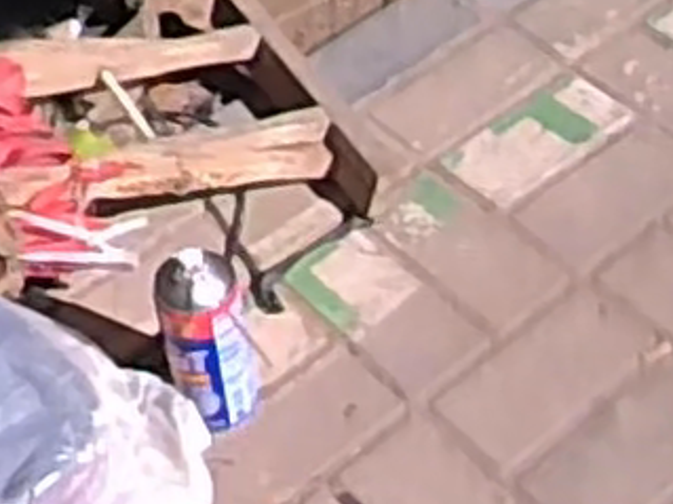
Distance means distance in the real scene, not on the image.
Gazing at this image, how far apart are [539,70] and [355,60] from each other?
0.606 ft

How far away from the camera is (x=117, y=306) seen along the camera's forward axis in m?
1.261

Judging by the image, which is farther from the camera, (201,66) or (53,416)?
(201,66)

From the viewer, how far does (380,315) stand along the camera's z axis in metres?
1.221

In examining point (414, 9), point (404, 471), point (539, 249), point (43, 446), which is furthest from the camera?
point (414, 9)

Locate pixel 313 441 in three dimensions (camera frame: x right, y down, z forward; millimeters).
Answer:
(-18, 151, 1150)

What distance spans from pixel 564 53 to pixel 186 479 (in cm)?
60.6

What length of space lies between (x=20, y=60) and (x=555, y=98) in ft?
1.644

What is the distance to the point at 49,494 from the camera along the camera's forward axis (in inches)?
38.88

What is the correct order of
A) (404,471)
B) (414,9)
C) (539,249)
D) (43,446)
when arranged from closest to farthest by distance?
(43,446) → (404,471) → (539,249) → (414,9)

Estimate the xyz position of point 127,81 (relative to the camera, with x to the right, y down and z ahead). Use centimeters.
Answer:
(-19.4, -15.9, 134.4)

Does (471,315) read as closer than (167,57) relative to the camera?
Yes

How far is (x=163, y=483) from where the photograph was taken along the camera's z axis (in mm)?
1048

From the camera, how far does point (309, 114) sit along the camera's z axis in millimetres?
1317

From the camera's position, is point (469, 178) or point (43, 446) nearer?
point (43, 446)

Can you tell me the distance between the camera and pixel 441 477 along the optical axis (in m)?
1.131

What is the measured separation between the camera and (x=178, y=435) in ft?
3.533

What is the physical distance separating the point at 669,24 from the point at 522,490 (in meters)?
0.561

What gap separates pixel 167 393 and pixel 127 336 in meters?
0.123

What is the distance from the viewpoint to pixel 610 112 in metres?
1.357

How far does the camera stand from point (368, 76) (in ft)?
4.619

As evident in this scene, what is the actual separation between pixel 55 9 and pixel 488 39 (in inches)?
17.77

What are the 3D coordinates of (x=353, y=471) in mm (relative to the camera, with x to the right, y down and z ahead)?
(14, 172, 1135)
